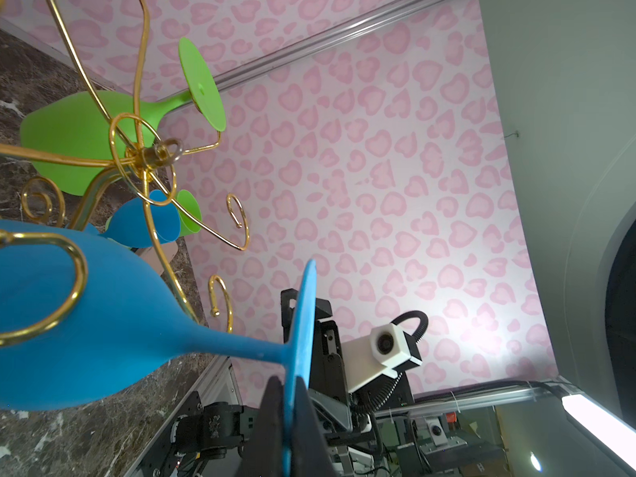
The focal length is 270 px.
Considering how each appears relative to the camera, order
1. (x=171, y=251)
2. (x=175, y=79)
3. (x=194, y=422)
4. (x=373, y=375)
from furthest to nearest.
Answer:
(x=175, y=79), (x=171, y=251), (x=194, y=422), (x=373, y=375)

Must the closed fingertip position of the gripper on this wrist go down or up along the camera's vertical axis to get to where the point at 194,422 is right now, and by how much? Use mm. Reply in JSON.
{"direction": "down", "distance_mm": 310}

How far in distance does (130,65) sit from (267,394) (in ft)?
2.589

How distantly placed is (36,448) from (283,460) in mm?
461

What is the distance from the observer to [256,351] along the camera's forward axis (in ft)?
0.346

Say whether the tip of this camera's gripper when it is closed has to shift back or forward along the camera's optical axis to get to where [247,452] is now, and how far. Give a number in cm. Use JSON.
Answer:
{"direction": "back", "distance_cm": 3.3}

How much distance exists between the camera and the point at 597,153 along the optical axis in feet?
5.904

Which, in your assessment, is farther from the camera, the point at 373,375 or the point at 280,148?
the point at 280,148

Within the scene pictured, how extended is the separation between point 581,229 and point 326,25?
2.185 m

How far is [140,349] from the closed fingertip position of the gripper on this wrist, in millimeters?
62

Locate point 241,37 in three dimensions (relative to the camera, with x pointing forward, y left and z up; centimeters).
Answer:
(63.7, 19.0, 46.2)

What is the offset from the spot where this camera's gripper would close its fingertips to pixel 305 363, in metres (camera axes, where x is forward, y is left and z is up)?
(0.009, -0.008, 0.006)

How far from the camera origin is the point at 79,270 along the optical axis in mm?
96

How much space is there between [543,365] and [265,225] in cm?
87.0

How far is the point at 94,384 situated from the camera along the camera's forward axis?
0.098m

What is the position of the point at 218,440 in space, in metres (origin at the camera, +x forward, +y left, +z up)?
(0.489, 0.192, -0.361)

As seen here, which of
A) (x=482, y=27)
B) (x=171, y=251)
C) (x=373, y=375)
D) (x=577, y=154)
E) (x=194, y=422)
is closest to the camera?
(x=373, y=375)

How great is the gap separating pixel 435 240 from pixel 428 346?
0.296m

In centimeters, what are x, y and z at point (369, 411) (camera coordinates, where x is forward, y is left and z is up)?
(30.6, -5.4, -17.9)

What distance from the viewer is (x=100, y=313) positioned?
9.5 cm

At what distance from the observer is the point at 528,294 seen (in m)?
0.828

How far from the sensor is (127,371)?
10.4 cm

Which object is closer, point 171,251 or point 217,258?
point 171,251

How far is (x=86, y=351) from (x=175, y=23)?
0.669 metres

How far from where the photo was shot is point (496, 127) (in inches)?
31.10

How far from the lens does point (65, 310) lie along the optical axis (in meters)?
0.087

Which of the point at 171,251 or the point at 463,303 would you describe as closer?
the point at 171,251
